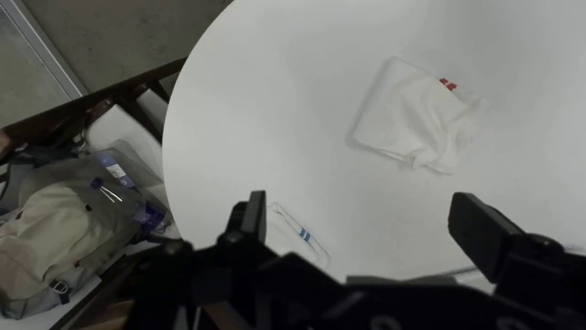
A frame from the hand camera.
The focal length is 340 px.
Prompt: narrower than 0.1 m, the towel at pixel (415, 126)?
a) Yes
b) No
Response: b

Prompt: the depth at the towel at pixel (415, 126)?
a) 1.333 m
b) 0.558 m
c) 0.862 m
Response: b

